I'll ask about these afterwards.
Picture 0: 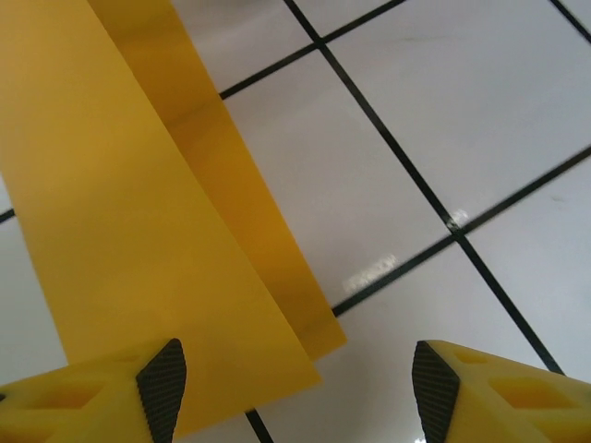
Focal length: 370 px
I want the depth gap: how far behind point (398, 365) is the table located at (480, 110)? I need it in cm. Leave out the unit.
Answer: 2.0
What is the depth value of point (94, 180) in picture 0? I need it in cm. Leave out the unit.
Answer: 14.1
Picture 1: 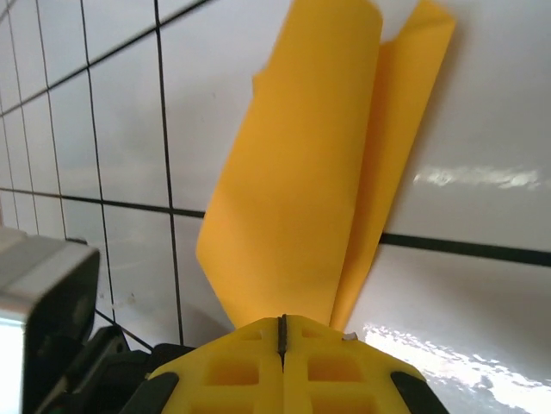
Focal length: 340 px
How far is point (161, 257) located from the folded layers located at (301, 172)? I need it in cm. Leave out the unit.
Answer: 13.6
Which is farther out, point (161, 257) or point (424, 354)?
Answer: point (161, 257)
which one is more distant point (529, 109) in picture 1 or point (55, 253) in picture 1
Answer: point (55, 253) in picture 1
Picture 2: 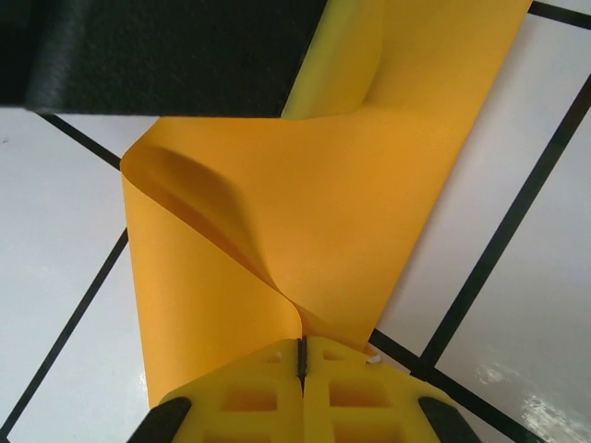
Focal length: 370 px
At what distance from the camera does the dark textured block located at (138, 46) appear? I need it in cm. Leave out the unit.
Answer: 4.9
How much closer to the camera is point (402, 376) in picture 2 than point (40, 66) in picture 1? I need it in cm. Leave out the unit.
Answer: 25.1
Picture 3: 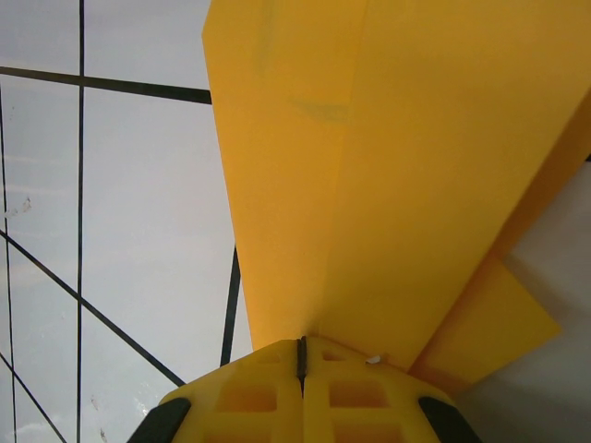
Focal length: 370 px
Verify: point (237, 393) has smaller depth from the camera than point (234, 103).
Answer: yes
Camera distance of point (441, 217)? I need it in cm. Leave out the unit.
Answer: 6.7
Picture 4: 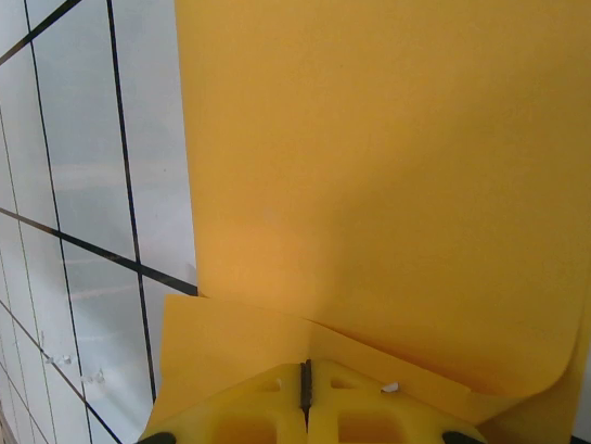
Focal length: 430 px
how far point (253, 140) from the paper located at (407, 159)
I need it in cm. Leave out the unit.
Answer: 4.0
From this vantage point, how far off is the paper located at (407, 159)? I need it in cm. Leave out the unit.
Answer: 7.0
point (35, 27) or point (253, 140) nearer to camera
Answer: point (253, 140)
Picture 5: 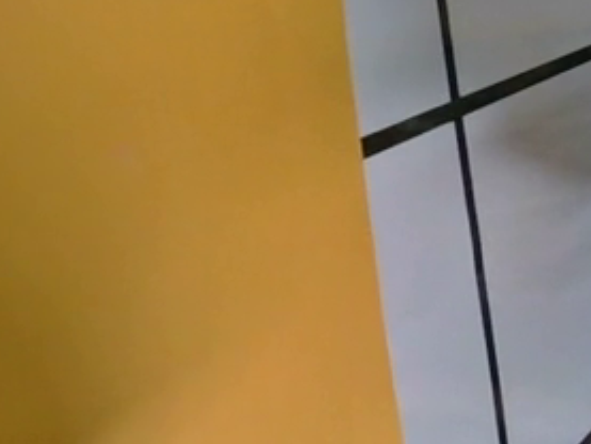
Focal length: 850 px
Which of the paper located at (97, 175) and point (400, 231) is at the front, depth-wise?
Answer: paper located at (97, 175)
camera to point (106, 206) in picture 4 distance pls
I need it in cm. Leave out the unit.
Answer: 17.3
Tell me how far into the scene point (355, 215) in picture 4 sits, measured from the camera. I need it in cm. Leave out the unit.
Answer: 8.0
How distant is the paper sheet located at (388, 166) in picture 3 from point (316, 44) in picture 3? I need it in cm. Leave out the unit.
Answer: 3.3
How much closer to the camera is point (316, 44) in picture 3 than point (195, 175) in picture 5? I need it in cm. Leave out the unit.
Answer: 4.6
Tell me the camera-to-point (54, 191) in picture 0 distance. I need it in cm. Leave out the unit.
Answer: 14.2
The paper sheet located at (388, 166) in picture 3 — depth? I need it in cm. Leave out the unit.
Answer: 7.2
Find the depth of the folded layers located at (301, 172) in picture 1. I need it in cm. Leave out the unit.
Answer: 10.8
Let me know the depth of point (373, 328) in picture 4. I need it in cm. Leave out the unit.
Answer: 8.1
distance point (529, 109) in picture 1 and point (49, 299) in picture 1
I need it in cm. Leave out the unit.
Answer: 13.5
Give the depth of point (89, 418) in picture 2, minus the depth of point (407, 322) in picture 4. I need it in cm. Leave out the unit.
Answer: 4.0
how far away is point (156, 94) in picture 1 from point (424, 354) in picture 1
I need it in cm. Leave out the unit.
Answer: 18.0
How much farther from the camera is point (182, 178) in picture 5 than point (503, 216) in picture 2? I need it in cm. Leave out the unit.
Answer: 3.3
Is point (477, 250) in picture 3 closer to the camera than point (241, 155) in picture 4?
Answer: yes
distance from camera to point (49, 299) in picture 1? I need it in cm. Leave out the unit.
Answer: 9.4
